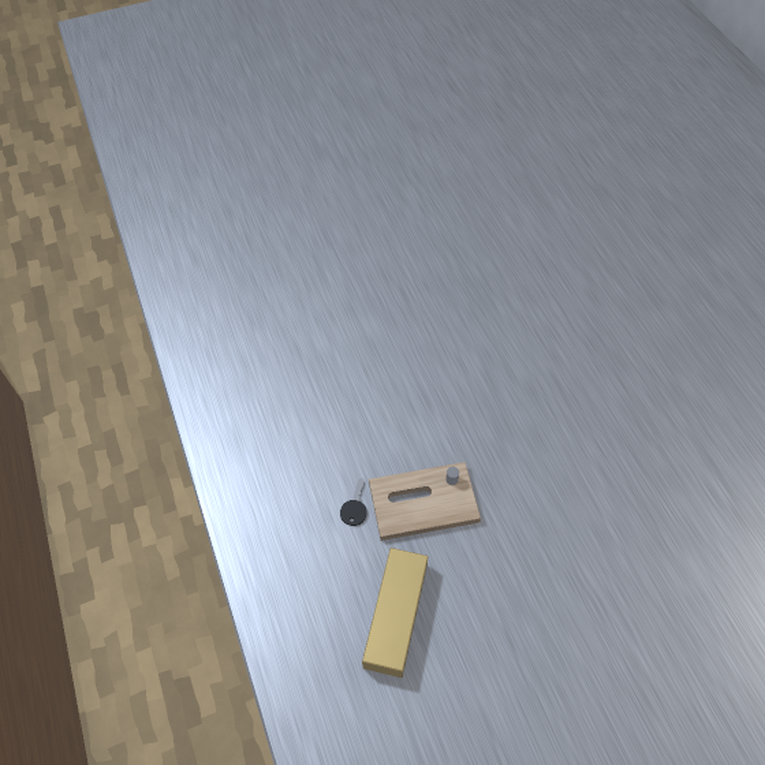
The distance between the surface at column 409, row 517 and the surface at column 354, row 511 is 0.048 m.
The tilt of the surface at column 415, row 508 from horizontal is 0 degrees.
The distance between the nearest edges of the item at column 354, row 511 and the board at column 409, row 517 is 0.004 m.
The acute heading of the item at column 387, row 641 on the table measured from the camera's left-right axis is 77 degrees.
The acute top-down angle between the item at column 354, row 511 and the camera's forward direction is 4 degrees.
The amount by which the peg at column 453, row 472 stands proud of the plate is 0.014 m.
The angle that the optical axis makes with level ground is 57 degrees.
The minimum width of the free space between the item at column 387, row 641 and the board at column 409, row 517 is 0.015 m.
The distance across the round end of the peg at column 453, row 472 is 0.011 m.
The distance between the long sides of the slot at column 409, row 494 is 0.010 m.
